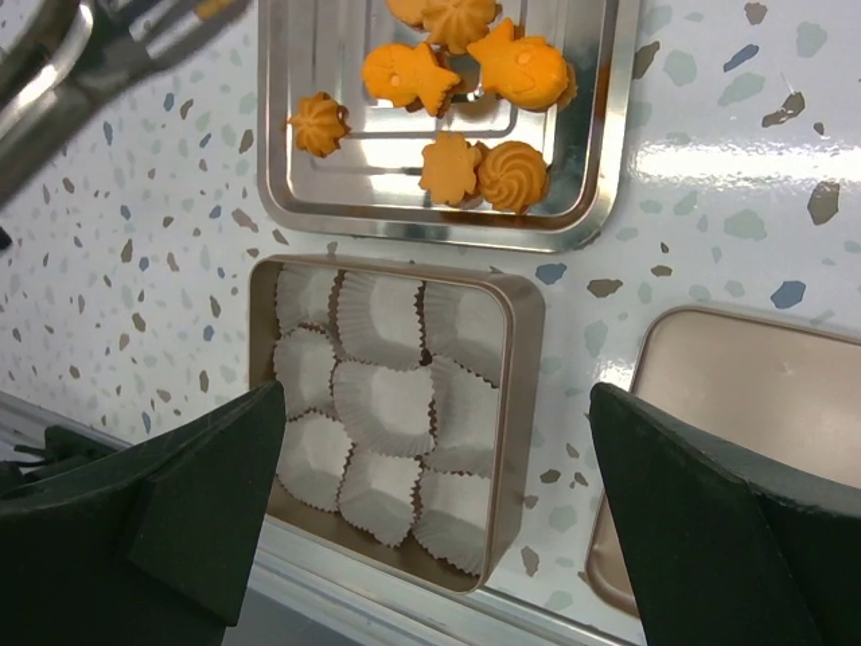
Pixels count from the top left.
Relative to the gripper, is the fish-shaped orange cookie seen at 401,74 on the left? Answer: yes
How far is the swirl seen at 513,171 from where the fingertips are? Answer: 19 cm
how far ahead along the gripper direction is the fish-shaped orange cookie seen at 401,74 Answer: 24 cm
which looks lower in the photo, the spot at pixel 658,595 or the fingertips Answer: the spot at pixel 658,595
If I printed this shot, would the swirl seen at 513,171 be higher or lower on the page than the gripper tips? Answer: higher
